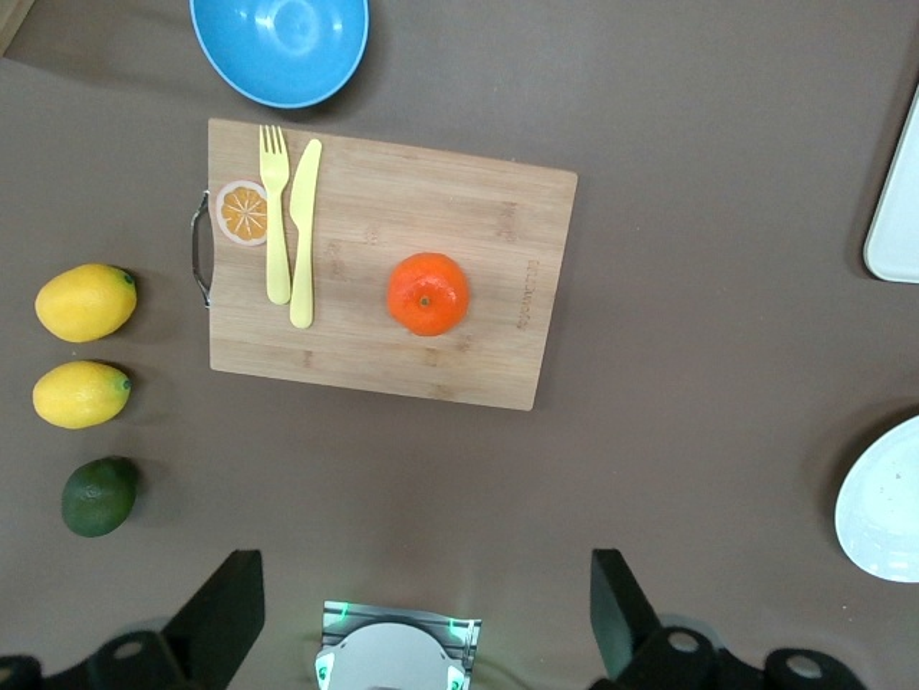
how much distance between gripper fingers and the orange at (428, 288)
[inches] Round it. The orange at (428, 288) is 13 inches away.
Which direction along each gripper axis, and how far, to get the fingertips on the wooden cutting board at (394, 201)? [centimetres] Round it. Shift 5 centimetres left, 17 centimetres up and 36 centimetres forward.
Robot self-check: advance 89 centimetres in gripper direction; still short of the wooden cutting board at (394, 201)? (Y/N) N
